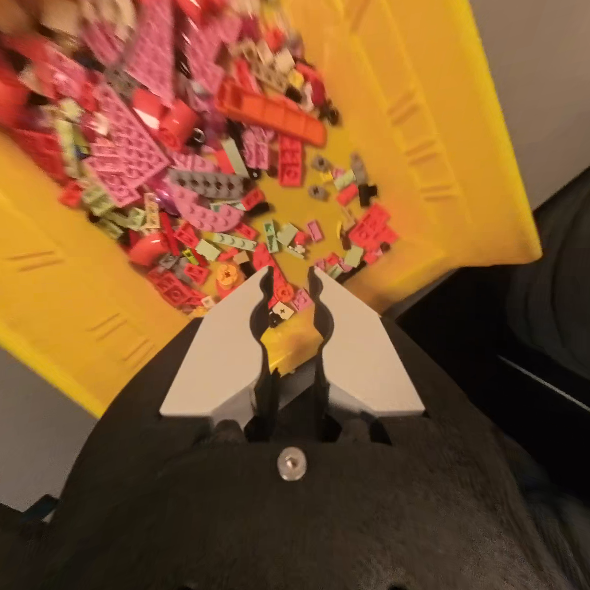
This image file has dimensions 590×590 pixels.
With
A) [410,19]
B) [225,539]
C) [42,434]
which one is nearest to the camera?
[225,539]

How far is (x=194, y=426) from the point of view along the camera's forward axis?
6.0cm

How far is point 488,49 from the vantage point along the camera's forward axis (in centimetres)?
17.1

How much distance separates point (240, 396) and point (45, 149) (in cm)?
20.4

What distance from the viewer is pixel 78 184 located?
0.538 feet

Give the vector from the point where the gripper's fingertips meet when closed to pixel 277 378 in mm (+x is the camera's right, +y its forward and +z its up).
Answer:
(-13, 31, -77)

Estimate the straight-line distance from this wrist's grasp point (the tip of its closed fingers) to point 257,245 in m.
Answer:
0.055

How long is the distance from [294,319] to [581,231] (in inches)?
12.07

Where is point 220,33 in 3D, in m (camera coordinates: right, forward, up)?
(-0.045, 0.150, 0.158)

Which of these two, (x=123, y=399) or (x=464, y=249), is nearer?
(x=123, y=399)

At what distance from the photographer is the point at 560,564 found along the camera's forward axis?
259mm

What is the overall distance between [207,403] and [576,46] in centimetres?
32.2

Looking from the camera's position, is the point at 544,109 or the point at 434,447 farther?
the point at 544,109

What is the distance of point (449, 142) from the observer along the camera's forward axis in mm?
112

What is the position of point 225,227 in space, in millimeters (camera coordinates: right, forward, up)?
(-51, 181, 49)

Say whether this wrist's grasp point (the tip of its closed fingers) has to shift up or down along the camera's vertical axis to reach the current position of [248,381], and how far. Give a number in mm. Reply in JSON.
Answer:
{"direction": "down", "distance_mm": 40}

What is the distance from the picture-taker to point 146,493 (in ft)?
0.150

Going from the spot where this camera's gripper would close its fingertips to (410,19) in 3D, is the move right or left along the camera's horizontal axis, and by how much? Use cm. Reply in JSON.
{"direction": "right", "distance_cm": 4.4}

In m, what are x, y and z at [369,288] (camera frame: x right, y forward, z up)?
(0.054, 0.178, 0.005)

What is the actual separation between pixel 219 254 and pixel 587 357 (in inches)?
14.36

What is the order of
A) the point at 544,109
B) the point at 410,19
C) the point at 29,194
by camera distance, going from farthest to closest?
the point at 544,109
the point at 29,194
the point at 410,19

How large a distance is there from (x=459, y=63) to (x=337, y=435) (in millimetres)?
269

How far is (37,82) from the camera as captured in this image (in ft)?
0.481

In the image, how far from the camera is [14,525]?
0.902 ft

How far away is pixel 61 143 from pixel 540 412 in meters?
0.591

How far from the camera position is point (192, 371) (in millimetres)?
74

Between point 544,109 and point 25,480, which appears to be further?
point 25,480
